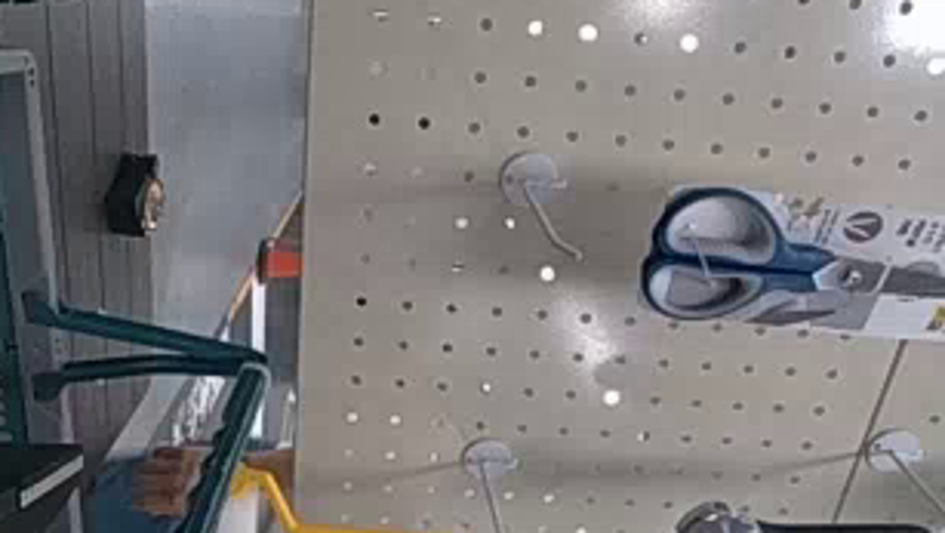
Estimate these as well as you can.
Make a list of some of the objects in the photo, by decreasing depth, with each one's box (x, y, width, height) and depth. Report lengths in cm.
- small black object: [105, 154, 61, 83], 78.2 cm
- white pegboard hook: [499, 151, 86, 111], 39.8 cm

